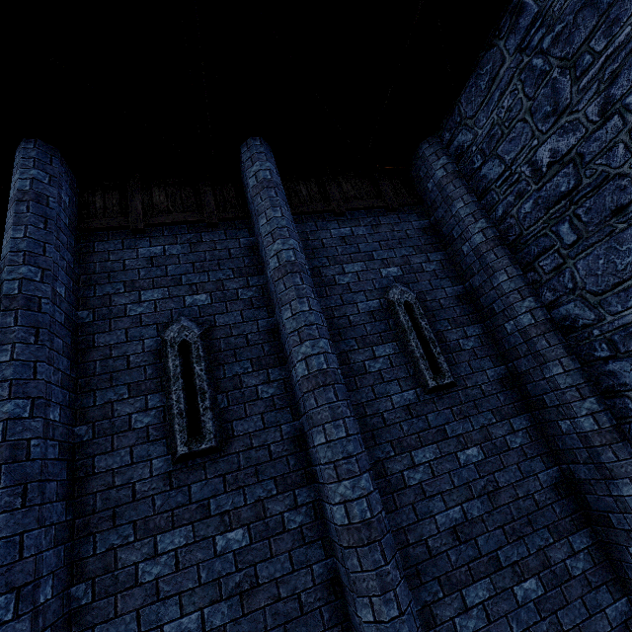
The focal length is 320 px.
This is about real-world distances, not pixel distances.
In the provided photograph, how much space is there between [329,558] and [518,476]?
277 cm

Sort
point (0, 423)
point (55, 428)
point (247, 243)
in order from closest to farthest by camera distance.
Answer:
1. point (0, 423)
2. point (55, 428)
3. point (247, 243)

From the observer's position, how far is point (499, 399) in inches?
187

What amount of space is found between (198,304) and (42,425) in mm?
2145

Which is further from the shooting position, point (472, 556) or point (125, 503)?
point (472, 556)

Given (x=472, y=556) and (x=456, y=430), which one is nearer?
(x=472, y=556)

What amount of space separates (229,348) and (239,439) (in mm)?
1201

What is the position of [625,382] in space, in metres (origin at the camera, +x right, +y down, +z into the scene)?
(3.76, 0.81, 3.84)

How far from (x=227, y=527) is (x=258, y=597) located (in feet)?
2.36

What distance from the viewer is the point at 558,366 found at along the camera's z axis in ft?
14.1

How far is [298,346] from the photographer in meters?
3.75

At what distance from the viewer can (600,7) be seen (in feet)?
11.4

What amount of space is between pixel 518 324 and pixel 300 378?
344 centimetres

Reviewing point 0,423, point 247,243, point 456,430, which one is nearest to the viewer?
point 0,423

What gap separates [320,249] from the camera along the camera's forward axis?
5371mm

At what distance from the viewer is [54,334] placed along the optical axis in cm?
351

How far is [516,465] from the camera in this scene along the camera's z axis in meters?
4.34

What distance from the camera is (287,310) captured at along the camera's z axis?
3.94 m

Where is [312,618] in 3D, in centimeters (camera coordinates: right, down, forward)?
(-4, 311, 325)

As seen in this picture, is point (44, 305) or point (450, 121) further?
point (450, 121)

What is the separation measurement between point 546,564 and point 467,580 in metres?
1.10

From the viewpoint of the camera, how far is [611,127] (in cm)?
356

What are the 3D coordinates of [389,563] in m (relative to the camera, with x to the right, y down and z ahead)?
(0.67, 2.26, 2.89)
